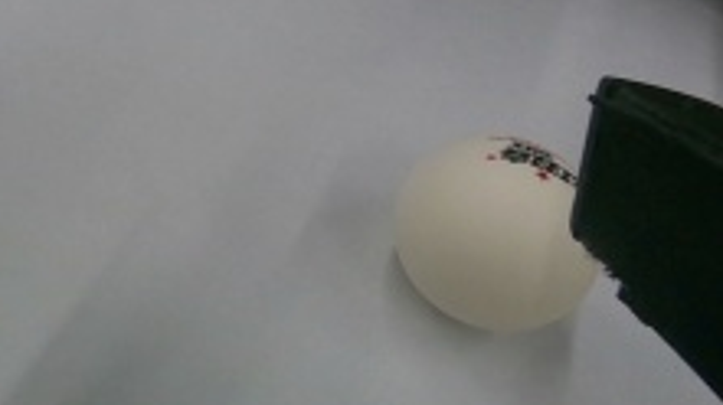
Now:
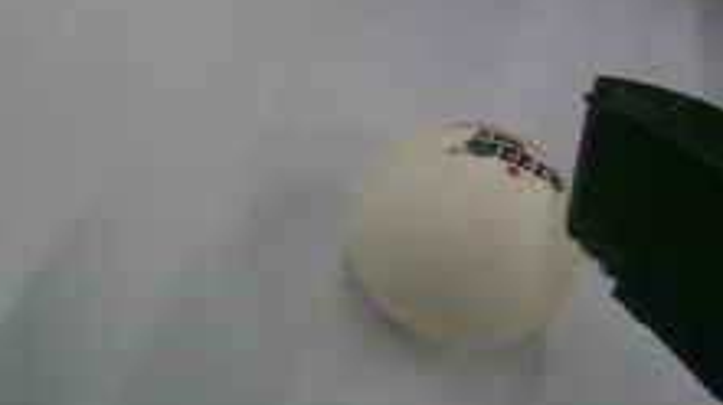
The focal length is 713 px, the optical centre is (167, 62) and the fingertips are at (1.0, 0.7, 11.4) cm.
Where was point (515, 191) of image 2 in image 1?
[544, 192]
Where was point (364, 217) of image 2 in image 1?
[411, 217]
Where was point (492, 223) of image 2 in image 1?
[524, 221]
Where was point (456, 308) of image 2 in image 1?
[494, 294]
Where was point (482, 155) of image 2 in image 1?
[516, 161]
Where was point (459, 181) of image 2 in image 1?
[496, 183]
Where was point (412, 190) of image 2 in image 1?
[455, 191]
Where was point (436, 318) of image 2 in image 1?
[477, 307]
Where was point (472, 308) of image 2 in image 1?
[508, 294]
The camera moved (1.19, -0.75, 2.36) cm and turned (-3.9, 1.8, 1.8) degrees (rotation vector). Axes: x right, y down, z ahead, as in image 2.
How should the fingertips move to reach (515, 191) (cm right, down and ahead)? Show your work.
In image 1: (544, 192)
Lens distortion: small
With the camera's turn undone = (544, 192) rotated by (3.9, -1.8, -1.8) degrees = (515, 130)
Parallax in y = 130 - 191 = -61 px
Pixels from centre = 130 - 62 = 68 px
Depth = (focal length · move down - pixels from centre · move ahead) / parallax = (713 · (-0.75) - 68 · 2.36) / (-61) = (-534.75 - 160.48) / (-61) = -695.23 / (-61) = 11.4 cm
Right of the camera = (x - centre x) · depth / focal length = (515 - 167) · 11.4 / 713 = 5.6 cm
Down from the camera = (y - centre y) · depth / focal length = (191 - 62) · 11.4 / 713 = 2.1 cm
From the fingertips = (right, down, depth) - fingertips = (5.6, 2.1, 11.4) - (1.0, 0.7, 11.4) = (4.6, 1.4, 0.0) cm
Between the fingers? maybe
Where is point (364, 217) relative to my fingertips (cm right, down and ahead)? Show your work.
In image 1: (411, 217)
Lens distortion: small
With the camera's turn undone = (411, 217) rotated by (3.9, -1.8, -1.8) degrees = (387, 158)
Parallax in y = 158 - 217 = -59 px
Pixels from centre = 158 - 62 = 96 px
Depth = (focal length · move down - pixels from centre · move ahead) / parallax = (713 · (-0.75) - 96 · 2.36) / (-59) = (-534.75 - 226.56) / (-59) = -761.31 / (-59) = 12.9 cm
Right of the camera = (x - centre x) · depth / focal length = (364 - 167) · 12.9 / 713 = 3.6 cm
Down from the camera = (y - centre y) · depth / focal length = (217 - 62) · 12.9 / 713 = 2.8 cm
From the fingertips = (right, down, depth) - fingertips = (3.6, 2.8, 12.9) - (1.0, 0.7, 11.4) = (2.6, 2.1, 1.5) cm
Between the fingers? no
